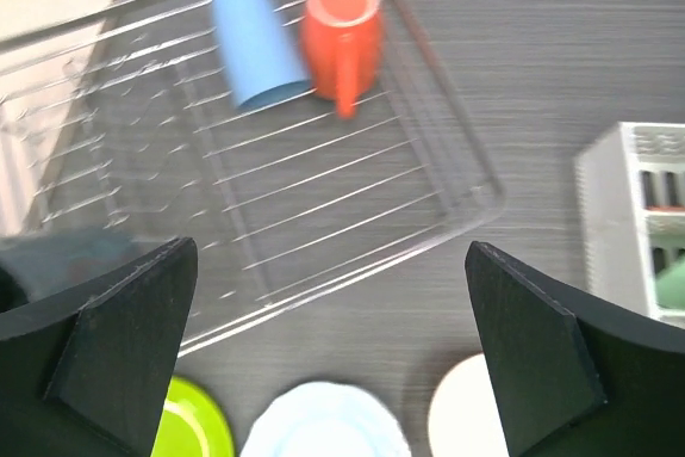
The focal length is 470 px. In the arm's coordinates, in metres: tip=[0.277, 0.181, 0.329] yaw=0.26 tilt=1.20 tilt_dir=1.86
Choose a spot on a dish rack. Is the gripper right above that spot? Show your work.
Dish rack: pixel (300, 201)
Going straight down, the gripper lands at: (353, 322)
Offset right in the picture ≈ -0.054 m
Offset up in the picture ≈ 0.120 m
Picture right, in the arm's axes = (cos(yaw), sin(yaw)) = (cos(0.26), sin(0.26)) = (0.966, 0.257)
Picture up, in the arm's axes = (-sin(yaw), cos(yaw)) = (-0.257, 0.966)
Move = offset right × picture right + offset up × picture up = -0.054 × (0.966, 0.257) + 0.120 × (-0.257, 0.966) = (-0.083, 0.102) m
New position = tip + move = (0.277, 0.181) + (-0.083, 0.102) = (0.194, 0.283) m
Length of the move = √((-0.083)² + 0.102²) = 0.132 m
Lined up (within 0.02 m)? 0.132 ≥ 0.02, so no
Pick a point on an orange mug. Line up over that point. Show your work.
Orange mug: pixel (342, 25)
Going straight down, the gripper lands at: (353, 322)
Offset right in the picture ≈ -0.006 m
Offset up in the picture ≈ 0.229 m
Picture right, in the arm's axes = (cos(yaw), sin(yaw)) = (cos(0.26), sin(0.26)) = (0.966, 0.257)
Picture up, in the arm's axes = (-sin(yaw), cos(yaw)) = (-0.257, 0.966)
Move = offset right × picture right + offset up × picture up = -0.006 × (0.966, 0.257) + 0.229 × (-0.257, 0.966) = (-0.065, 0.220) m
New position = tip + move = (0.277, 0.181) + (-0.065, 0.220) = (0.212, 0.401) m
Length of the move = √((-0.065)² + 0.220²) = 0.229 m
Lined up to begin with (within 0.02 m)? 0.229 ≥ 0.02, so no
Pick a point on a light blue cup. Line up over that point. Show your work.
Light blue cup: pixel (266, 69)
Going straight down, the gripper lands at: (353, 322)
Offset right in the picture ≈ -0.075 m
Offset up in the picture ≈ 0.209 m
Picture right, in the arm's axes = (cos(yaw), sin(yaw)) = (cos(0.26), sin(0.26)) = (0.966, 0.257)
Picture up, in the arm's axes = (-sin(yaw), cos(yaw)) = (-0.257, 0.966)
Move = offset right × picture right + offset up × picture up = -0.075 × (0.966, 0.257) + 0.209 × (-0.257, 0.966) = (-0.126, 0.183) m
New position = tip + move = (0.277, 0.181) + (-0.126, 0.183) = (0.151, 0.364) m
Length of the move = √((-0.126)² + 0.183²) = 0.222 m
Lined up to begin with (within 0.02 m)? 0.222 ≥ 0.02, so no
